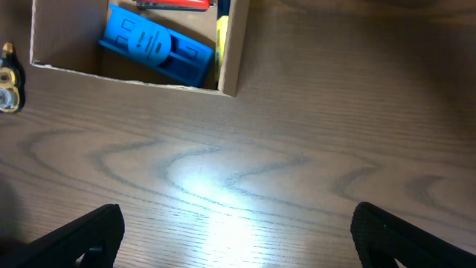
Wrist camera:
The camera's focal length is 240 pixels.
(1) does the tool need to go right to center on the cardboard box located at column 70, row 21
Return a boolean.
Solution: False
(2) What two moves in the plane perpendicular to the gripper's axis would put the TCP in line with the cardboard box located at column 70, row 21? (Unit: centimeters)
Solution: left by 18.3 and up by 7.4
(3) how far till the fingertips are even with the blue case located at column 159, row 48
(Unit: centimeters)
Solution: 22.9
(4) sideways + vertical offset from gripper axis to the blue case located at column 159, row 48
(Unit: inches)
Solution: left by 3.6 and up by 1.7
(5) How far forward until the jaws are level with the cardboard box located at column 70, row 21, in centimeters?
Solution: 21.5
